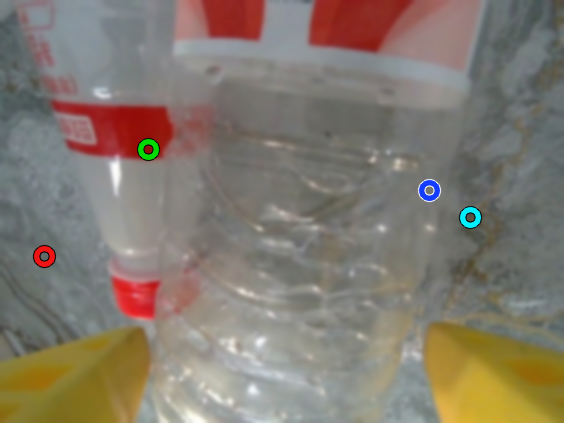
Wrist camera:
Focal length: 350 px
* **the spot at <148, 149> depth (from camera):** 9.2 cm
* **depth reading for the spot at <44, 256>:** 17.2 cm
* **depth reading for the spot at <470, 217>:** 10.6 cm
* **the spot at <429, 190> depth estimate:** 10.8 cm
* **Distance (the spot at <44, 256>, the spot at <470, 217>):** 19.2 cm
